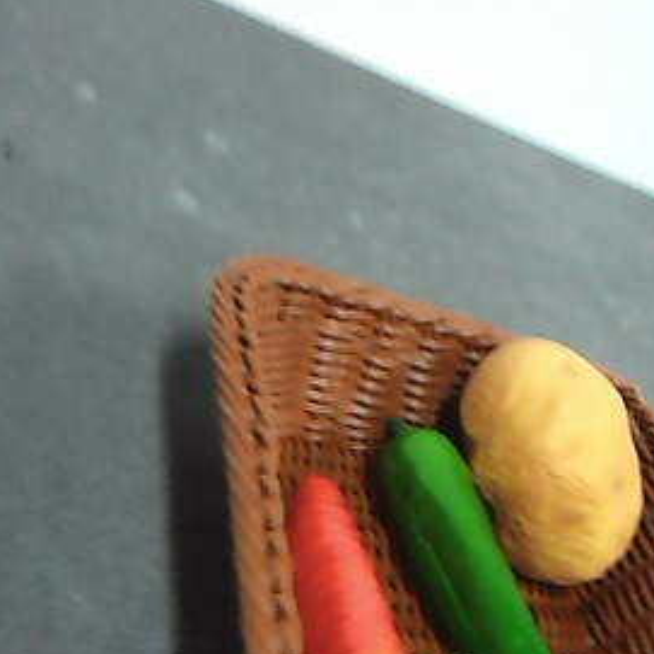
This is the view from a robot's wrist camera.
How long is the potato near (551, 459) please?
Approximately 0.092 m.

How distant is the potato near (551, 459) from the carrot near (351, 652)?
Approximately 0.115 m.

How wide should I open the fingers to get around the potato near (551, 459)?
Approximately 0.060 m.

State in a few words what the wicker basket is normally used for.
Holding and carrying items

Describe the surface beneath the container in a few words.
A dull grey, flat surface

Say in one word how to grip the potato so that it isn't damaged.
Gently

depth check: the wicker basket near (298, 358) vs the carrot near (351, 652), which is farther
The wicker basket.

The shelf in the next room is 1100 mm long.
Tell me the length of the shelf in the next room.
1100 mm

